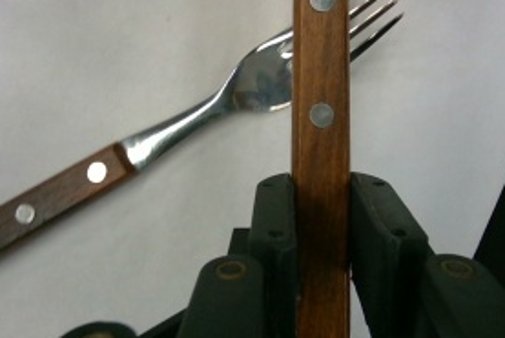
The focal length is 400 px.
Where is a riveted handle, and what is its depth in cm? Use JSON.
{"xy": [321, 143], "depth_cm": 8.5}
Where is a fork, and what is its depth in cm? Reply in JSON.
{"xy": [175, 132], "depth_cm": 14.3}
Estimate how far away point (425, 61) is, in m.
0.153
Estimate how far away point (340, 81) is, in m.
0.084
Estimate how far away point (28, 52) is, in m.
0.139
